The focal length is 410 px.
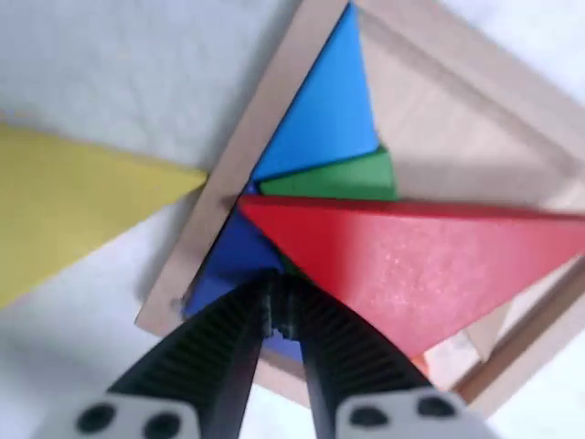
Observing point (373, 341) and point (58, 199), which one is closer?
point (373, 341)

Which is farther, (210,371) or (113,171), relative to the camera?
(113,171)

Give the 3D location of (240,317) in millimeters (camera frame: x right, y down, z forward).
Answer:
(-16, 24, 103)

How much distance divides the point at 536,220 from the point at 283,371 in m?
0.089

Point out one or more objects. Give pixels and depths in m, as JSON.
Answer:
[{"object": "red triangle", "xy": [420, 265], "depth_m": 0.107}, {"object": "square wooden tray", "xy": [260, 128], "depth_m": 0.105}, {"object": "light blue triangle", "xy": [328, 110], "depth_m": 0.102}]

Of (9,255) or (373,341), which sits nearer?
(373,341)

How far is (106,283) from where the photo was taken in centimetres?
13.4

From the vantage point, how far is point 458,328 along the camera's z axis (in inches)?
4.48

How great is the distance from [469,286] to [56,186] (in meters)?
0.114

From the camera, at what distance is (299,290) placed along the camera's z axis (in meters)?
0.112

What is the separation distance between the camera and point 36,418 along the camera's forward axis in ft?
0.525

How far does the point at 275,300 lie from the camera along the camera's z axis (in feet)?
0.385

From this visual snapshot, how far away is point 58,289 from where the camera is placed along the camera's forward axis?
135 millimetres

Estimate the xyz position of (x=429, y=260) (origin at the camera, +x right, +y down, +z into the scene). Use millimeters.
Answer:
(32, 10, 106)

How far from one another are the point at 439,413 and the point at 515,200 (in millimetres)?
72

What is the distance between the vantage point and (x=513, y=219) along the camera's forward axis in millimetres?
101

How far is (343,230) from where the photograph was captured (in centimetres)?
10.4
